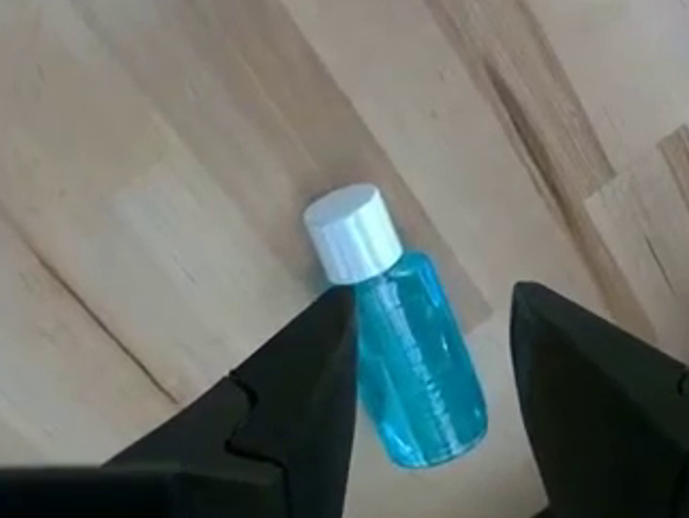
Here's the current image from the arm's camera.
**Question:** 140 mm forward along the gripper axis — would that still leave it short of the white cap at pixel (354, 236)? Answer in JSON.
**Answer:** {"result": false}

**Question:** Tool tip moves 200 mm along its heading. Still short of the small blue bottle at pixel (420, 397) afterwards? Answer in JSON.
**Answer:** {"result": false}

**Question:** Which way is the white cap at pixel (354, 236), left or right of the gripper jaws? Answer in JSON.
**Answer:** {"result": "left"}

